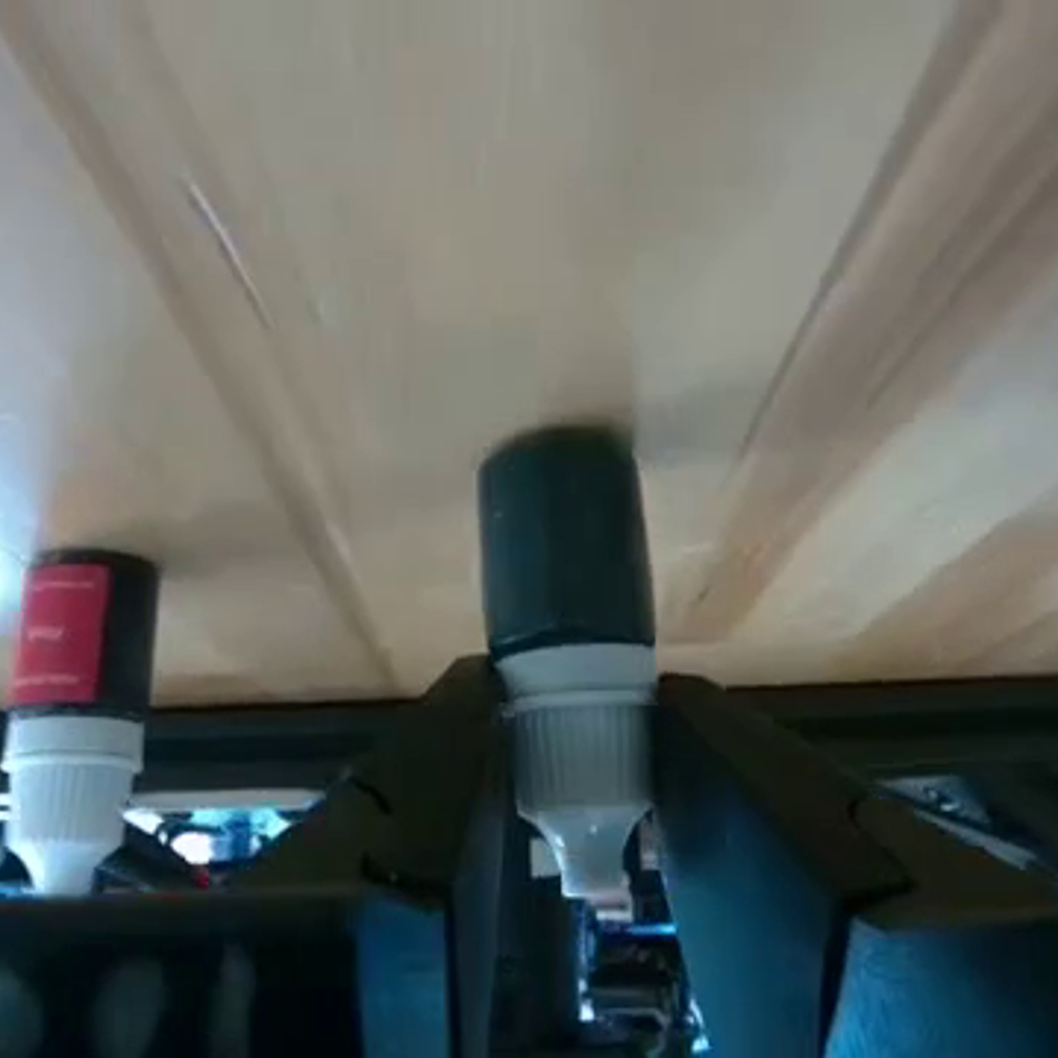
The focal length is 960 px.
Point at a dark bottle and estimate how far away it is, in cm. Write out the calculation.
Location: (565, 551)
Edge pixels: (557, 427), (587, 896)
Size in the image = √((587 - 557)² + (896 - 427)²) = 470 px
Real size ≈ 5.1 cm
Depth = focal length · real size / size in the image = 960 · 5.1 / 470 = 10.4 cm
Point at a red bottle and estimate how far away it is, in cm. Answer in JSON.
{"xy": [83, 630], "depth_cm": 13.2}
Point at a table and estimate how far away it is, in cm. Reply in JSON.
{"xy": [962, 354], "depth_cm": 9.4}
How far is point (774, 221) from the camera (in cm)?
7.5
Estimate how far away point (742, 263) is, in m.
0.080
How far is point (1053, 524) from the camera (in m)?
0.139
